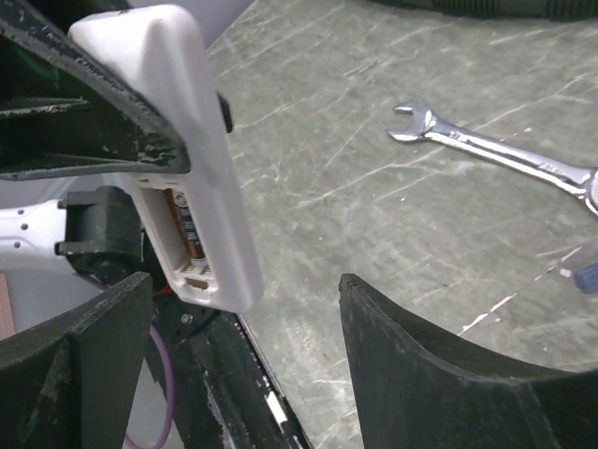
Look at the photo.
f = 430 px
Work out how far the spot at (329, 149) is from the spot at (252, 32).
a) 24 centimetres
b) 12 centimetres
a
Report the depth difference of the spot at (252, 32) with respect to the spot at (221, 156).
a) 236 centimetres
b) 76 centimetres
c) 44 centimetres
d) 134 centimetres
c
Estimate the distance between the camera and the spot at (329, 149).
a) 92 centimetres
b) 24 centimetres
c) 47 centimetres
c
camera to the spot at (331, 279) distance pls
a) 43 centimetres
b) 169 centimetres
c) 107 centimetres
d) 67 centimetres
a
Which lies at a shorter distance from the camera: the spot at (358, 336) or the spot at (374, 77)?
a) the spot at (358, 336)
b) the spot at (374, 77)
a
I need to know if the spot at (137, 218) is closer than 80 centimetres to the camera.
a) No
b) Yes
b
